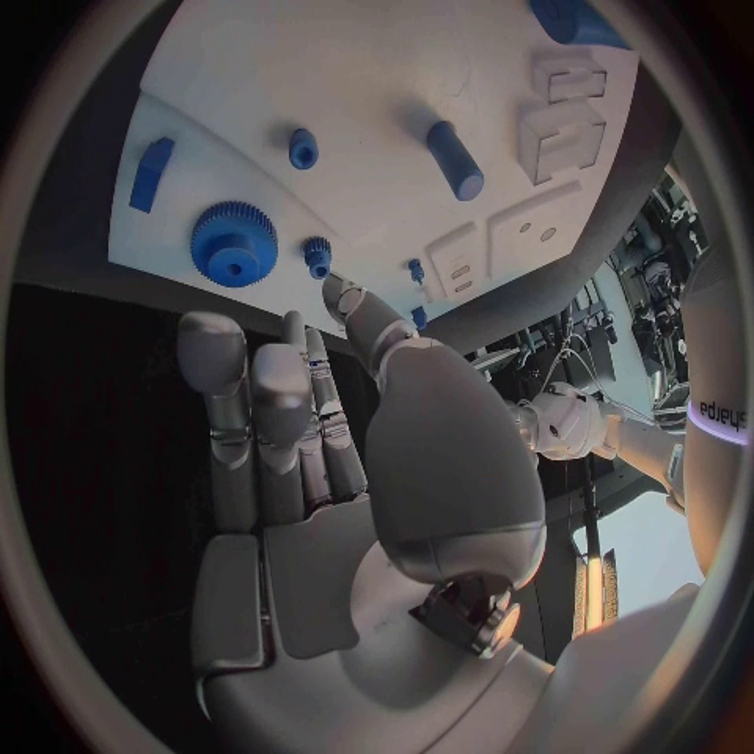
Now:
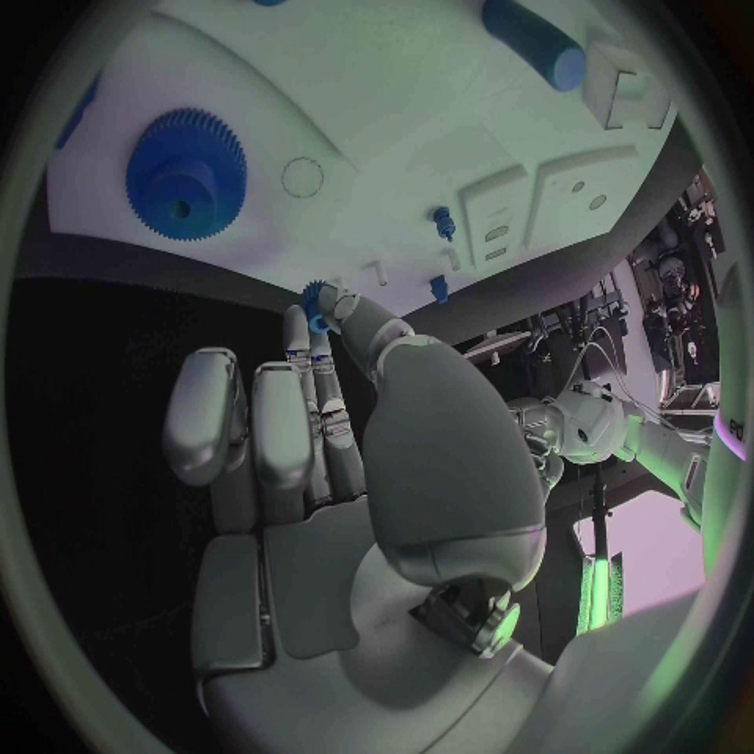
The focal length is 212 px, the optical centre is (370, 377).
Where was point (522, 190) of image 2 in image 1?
[475, 240]
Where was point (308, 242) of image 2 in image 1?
[316, 288]
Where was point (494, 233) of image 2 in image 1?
[458, 272]
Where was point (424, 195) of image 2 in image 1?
[400, 253]
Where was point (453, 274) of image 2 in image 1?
[429, 305]
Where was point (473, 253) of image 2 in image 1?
[444, 288]
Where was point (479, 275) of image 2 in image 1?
[452, 304]
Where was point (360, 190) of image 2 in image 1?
[353, 254]
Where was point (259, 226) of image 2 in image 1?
[282, 278]
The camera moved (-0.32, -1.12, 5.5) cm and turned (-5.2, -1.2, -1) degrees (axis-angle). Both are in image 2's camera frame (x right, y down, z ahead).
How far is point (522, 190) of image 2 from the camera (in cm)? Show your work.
In image 1: (475, 240)
Lens distortion: too large to triangulate
Depth ≈ 10.9 cm
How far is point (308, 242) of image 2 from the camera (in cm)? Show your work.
In image 1: (316, 288)
Lens distortion: too large to triangulate
Depth ≈ 13.8 cm
